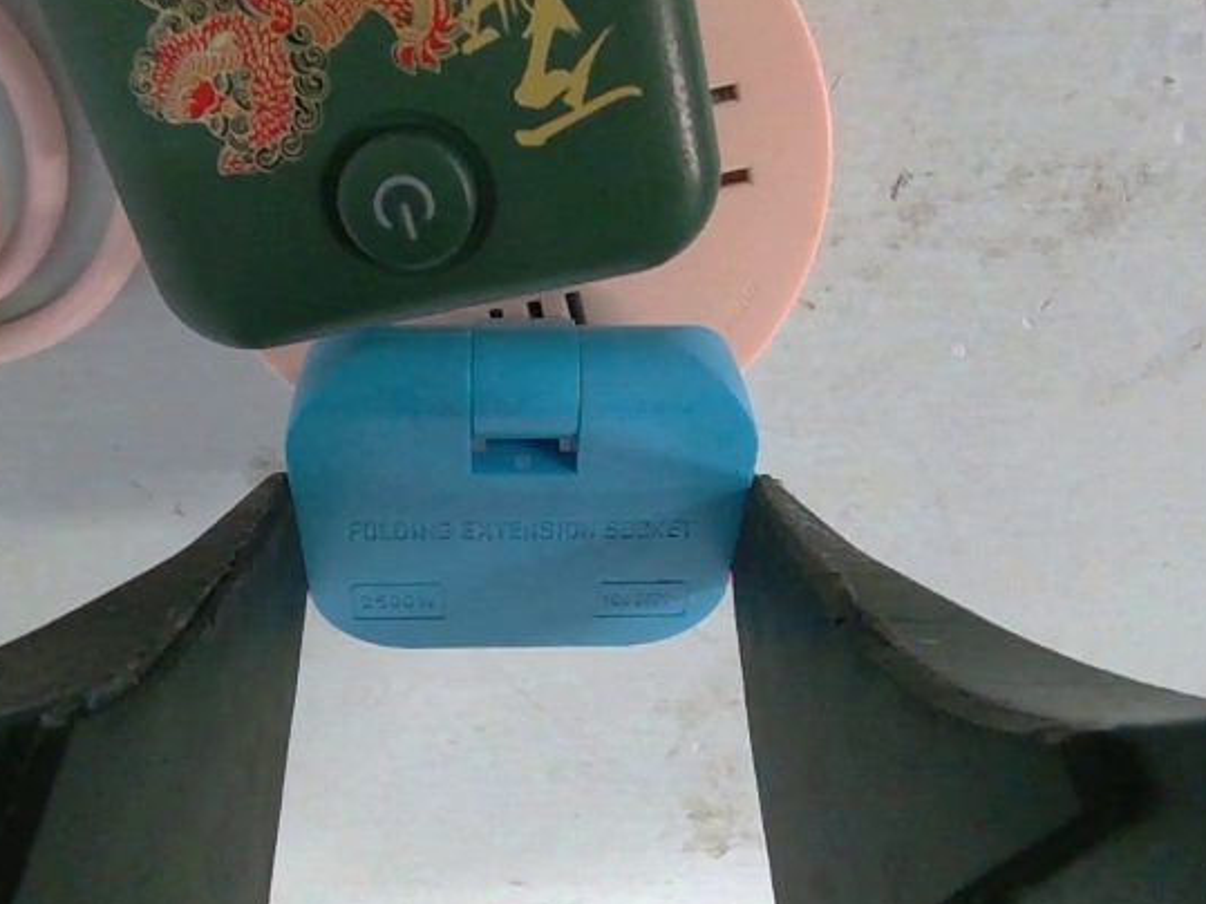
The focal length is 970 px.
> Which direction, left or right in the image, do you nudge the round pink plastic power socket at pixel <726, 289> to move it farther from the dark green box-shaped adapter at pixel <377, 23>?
Right
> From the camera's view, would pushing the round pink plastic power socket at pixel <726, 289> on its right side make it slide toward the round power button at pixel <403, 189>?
Yes
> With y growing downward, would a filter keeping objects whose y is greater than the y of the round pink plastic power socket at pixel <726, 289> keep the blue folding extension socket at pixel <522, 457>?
Yes
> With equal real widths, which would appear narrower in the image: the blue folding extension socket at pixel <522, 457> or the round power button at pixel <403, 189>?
The blue folding extension socket
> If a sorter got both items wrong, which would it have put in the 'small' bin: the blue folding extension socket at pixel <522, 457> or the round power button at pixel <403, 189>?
The blue folding extension socket
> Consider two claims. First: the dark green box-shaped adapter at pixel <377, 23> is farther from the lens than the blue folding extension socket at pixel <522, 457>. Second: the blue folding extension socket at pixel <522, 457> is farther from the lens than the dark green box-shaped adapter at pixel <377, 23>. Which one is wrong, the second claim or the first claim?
The first claim
